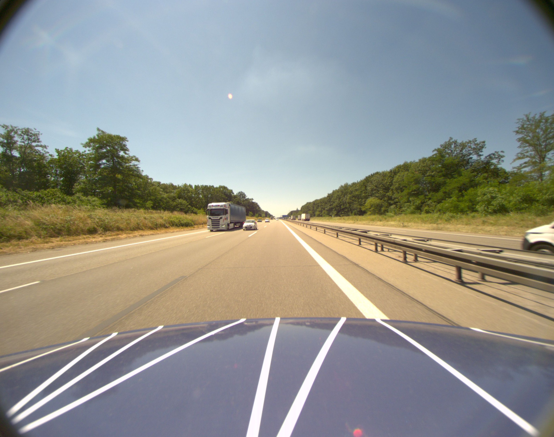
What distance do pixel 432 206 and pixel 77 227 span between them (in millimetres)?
54478

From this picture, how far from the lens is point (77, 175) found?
4407 cm

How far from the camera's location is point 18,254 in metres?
10.5

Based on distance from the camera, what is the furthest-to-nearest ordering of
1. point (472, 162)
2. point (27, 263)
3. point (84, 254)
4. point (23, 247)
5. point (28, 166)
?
point (472, 162)
point (28, 166)
point (23, 247)
point (84, 254)
point (27, 263)

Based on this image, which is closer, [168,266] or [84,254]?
[168,266]

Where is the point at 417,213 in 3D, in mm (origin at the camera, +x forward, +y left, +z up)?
(40300, -28904, 1502)

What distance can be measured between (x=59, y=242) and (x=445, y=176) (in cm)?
6621

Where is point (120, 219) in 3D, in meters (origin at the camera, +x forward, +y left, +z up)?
(20.77, 16.86, 0.13)

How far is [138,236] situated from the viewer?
19.7m

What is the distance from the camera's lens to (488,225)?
2292 cm

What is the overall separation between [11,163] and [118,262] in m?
57.2

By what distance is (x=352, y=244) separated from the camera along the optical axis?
11.1m

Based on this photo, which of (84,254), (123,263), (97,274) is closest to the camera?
(97,274)

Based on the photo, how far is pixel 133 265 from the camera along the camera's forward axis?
7.45 m

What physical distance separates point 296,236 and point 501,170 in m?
68.5

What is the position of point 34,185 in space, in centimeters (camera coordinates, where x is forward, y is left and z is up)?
(4036, 5046, 722)

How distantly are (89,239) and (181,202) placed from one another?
52808 millimetres

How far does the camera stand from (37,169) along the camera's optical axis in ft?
132

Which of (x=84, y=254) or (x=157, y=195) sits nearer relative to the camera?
(x=84, y=254)

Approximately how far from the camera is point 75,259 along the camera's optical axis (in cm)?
905

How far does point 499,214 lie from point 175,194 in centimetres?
7864

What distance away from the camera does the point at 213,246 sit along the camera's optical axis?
12.1m

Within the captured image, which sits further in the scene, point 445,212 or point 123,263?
point 445,212
